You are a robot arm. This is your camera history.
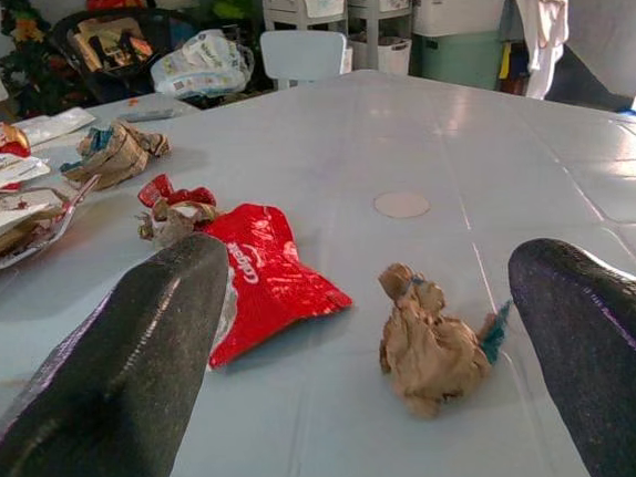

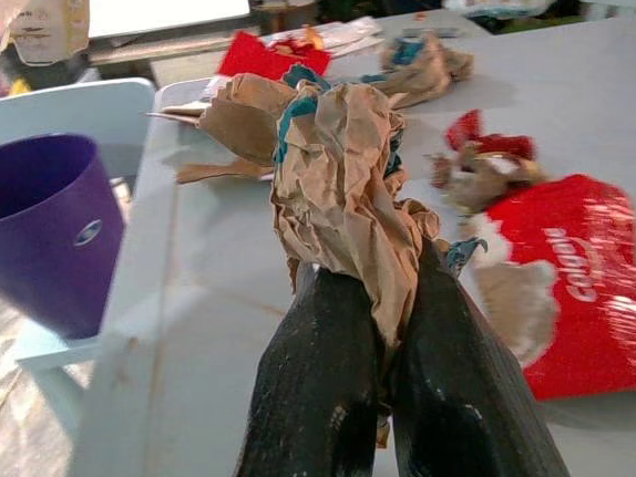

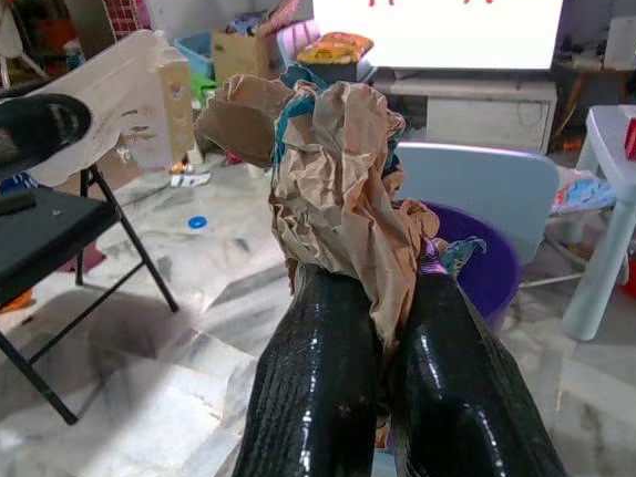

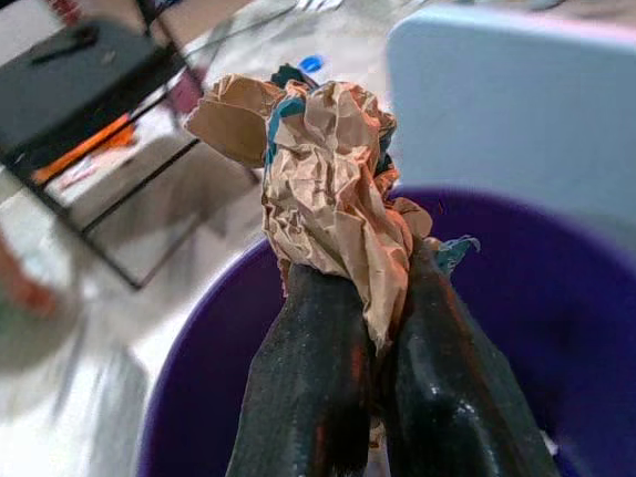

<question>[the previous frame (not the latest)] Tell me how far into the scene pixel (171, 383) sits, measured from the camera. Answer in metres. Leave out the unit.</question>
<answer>1.174</answer>
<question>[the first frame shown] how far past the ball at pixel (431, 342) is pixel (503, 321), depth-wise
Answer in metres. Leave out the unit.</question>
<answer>0.046</answer>
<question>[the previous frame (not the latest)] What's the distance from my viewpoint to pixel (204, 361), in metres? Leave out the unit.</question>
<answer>1.225</answer>
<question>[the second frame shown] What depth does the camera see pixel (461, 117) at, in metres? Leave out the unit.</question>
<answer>0.256</answer>
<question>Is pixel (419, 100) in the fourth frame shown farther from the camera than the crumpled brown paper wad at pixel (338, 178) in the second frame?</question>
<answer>Yes.</answer>
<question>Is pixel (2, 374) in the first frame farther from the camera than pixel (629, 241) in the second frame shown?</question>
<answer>Yes.</answer>
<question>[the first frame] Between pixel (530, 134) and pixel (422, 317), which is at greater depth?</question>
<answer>pixel (530, 134)</answer>
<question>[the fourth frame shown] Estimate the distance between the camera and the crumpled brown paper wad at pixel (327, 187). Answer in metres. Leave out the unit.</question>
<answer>0.083</answer>
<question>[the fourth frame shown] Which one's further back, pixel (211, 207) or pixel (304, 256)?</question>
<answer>pixel (211, 207)</answer>
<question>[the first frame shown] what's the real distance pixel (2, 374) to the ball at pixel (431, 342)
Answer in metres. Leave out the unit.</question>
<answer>0.233</answer>
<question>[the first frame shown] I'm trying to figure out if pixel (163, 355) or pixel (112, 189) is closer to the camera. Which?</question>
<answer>pixel (163, 355)</answer>
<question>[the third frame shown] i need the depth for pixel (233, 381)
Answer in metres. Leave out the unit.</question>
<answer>1.158</answer>
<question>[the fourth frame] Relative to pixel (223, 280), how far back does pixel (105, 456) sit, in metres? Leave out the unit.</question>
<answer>0.568</answer>
